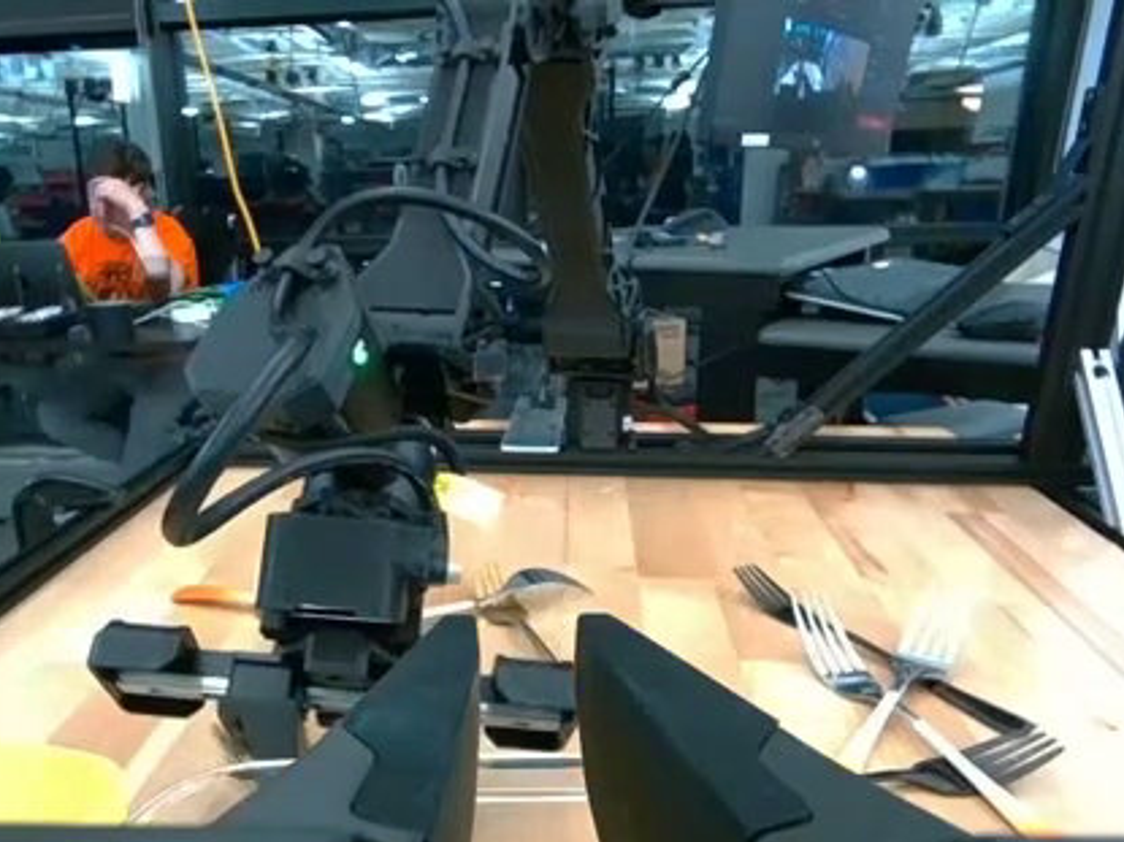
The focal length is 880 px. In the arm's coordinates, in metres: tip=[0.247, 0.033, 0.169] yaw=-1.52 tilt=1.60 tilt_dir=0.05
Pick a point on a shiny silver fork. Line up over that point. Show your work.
Shiny silver fork: pixel (930, 645)
Where the gripper would land: below the picture
Offset right in the picture ≈ 0.243 m
Offset up in the picture ≈ 0.314 m
Picture right, in the arm's axes = (cos(yaw), sin(yaw)) = (cos(-1.52), sin(-1.52)) = (0.051, -0.999)
Picture up, in the arm's axes = (-sin(yaw), cos(yaw)) = (0.999, 0.051)
Move = offset right * picture right + offset up * picture up = 0.243 * (0.051, -0.999) + 0.314 * (0.999, 0.051) = (0.326, -0.227) m
Goal = tip + move = (0.247, 0.033) + (0.326, -0.227) = (0.573, -0.194) m
Distance to move = sqrt(0.326^2 + (-0.227)^2) = 0.397 m
Already lined up (within 0.02 m)? 0.397 >= 0.02, so no
